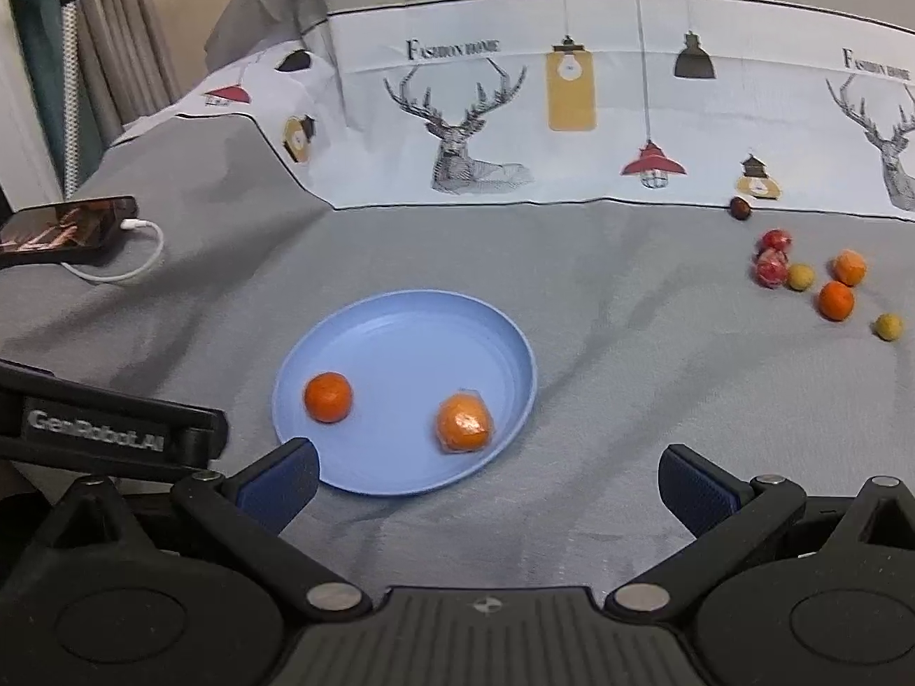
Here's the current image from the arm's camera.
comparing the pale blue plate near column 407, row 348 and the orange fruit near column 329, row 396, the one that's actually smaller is the orange fruit.
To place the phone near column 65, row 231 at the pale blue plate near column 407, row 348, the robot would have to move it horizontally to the right in the image.
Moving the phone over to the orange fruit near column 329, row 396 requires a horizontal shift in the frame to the right.
